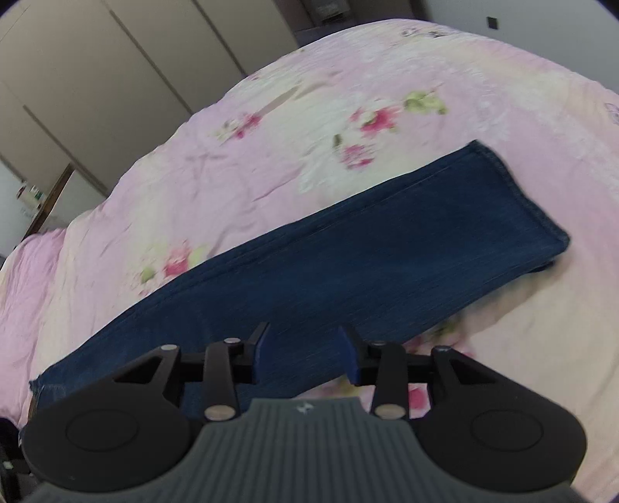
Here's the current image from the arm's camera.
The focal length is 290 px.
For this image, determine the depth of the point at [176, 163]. 61.0 centimeters
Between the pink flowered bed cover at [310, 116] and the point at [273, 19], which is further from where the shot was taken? the point at [273, 19]
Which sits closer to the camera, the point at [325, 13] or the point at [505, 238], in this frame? the point at [505, 238]
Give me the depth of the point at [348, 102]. 48.4 centimeters
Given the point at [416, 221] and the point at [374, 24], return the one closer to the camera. the point at [416, 221]
